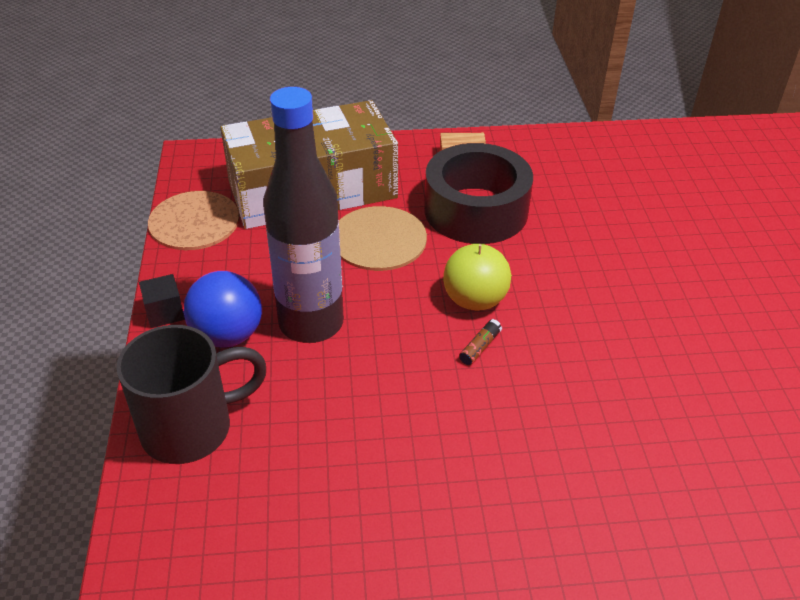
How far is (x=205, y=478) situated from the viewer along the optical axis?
0.67 m

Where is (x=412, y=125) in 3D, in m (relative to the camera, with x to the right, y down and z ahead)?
(0.031, -0.429, 2.117)

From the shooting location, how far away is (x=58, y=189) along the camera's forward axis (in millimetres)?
1921

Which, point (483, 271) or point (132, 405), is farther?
point (483, 271)

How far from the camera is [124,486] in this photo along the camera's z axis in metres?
0.66

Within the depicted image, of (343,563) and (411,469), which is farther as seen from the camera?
(411,469)

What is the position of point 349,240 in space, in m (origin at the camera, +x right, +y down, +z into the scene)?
(-0.051, -0.060, 0.865)

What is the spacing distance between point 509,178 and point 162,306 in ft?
1.23

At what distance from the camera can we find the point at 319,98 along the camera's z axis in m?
2.20

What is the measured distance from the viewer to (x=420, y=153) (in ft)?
3.22

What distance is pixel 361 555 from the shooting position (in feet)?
2.04

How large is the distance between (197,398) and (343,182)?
327 mm

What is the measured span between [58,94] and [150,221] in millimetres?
1527

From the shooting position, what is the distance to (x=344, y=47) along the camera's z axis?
239.6cm

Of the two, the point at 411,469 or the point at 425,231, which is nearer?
the point at 411,469

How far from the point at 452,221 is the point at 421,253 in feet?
0.14

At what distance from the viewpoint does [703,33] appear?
2472 mm
